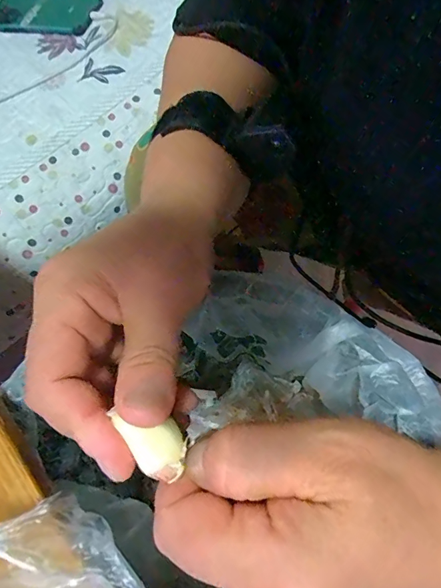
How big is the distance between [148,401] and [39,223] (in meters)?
0.363

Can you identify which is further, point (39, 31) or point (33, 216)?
point (39, 31)

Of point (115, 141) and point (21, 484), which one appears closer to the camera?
point (21, 484)

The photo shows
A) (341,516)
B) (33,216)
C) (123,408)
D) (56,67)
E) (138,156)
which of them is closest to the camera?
(341,516)

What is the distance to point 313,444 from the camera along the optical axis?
123mm

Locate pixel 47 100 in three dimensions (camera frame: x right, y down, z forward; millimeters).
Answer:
(-201, -227, 448)

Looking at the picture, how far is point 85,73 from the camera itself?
1.511 feet

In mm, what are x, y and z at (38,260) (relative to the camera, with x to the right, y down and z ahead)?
(-208, -39, 449)

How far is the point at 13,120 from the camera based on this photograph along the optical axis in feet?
1.452

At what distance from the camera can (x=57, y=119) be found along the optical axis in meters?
0.444

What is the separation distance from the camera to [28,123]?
442 mm

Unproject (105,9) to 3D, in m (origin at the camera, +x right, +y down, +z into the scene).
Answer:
(-0.152, -0.379, 0.500)

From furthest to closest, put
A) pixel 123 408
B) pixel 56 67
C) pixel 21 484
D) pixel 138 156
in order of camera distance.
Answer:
pixel 56 67 → pixel 138 156 → pixel 21 484 → pixel 123 408

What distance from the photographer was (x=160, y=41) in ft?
1.562

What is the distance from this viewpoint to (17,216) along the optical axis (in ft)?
1.388

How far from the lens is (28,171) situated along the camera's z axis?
1.398 feet

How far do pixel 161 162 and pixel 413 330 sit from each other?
21.5 centimetres

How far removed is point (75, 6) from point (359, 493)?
0.632 metres

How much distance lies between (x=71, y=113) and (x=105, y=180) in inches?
3.47

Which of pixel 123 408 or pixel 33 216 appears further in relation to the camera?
pixel 33 216

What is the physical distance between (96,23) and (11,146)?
0.692 ft

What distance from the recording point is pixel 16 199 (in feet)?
1.385

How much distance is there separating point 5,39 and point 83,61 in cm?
14.1
